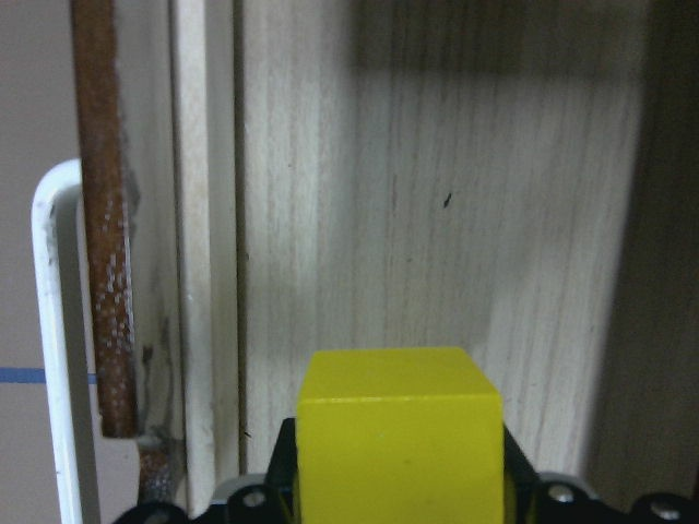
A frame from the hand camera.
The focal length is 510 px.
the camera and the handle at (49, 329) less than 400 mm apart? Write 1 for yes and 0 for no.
1

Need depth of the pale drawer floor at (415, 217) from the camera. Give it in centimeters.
I'd estimate 18.3 cm.

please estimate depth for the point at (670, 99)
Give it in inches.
The point at (670, 99) sits about 7.0 in away.

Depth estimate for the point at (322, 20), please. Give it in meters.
0.167 m, roughly.

